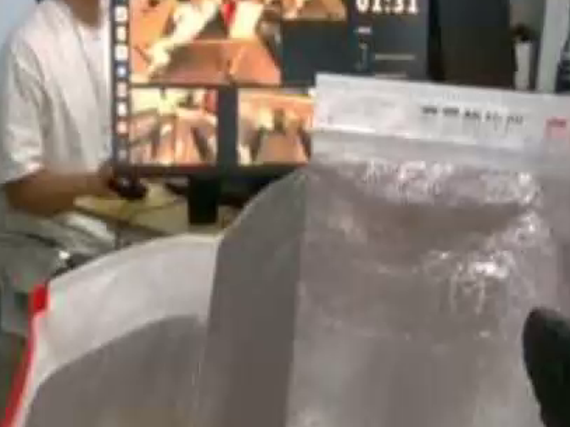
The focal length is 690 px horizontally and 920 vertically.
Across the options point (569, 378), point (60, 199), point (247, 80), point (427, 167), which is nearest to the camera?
point (569, 378)

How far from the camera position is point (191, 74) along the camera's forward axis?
1.336m

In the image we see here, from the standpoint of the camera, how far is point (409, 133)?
1.237 feet

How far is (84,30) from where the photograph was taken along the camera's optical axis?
195.5 cm

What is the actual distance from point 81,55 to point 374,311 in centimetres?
170.9

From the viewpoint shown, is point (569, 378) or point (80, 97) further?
point (80, 97)

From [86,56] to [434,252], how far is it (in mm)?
1720

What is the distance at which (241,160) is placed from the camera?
1.337m

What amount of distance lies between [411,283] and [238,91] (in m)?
1.004

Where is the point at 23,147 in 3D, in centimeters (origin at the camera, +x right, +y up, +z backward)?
(-68.7, 13.1, -175.3)

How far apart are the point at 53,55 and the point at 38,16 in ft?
0.365

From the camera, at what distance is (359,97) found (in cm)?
37.5

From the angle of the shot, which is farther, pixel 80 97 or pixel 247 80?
pixel 80 97

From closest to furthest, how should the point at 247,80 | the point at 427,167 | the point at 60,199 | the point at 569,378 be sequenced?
1. the point at 569,378
2. the point at 427,167
3. the point at 247,80
4. the point at 60,199

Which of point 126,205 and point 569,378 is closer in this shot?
point 569,378

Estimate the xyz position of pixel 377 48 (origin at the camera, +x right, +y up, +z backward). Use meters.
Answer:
(0.174, 0.236, -1.399)

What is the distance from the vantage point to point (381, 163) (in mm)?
377

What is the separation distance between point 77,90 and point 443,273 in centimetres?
166.4

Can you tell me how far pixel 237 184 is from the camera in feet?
4.410

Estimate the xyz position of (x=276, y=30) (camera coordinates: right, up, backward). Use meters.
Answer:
(-0.021, 0.262, -1.371)

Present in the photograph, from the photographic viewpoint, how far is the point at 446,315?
0.376m

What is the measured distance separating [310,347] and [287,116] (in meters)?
0.998

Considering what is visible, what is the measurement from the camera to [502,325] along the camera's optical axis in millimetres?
361
